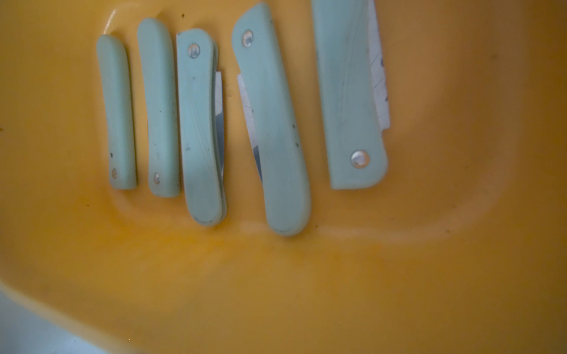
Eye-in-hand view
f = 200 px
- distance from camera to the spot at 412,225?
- The depth is 9 cm.
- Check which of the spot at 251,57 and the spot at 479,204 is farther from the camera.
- Farther: the spot at 251,57
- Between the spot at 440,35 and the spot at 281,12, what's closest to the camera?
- The spot at 440,35 is nearer the lens.
